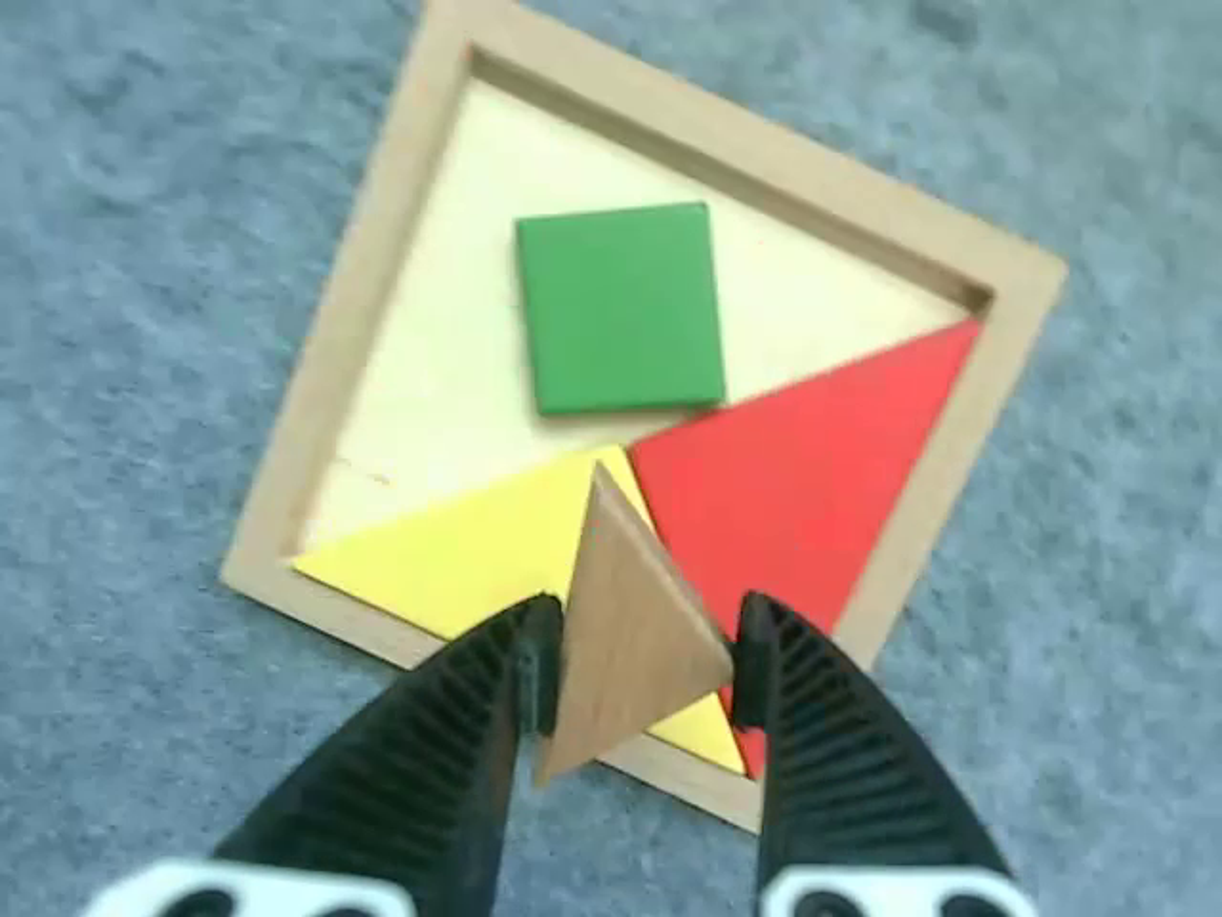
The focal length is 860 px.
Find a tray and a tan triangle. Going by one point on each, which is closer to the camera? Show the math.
Tray: at (361, 289), depth ≈ 15.8 cm
Tan triangle: at (619, 640), depth ≈ 11.2 cm
Comparison: 11.2 < 15.8
Answer: tan triangle
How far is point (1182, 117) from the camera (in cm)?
15.5
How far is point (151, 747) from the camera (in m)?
0.181
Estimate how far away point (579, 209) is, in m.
0.160
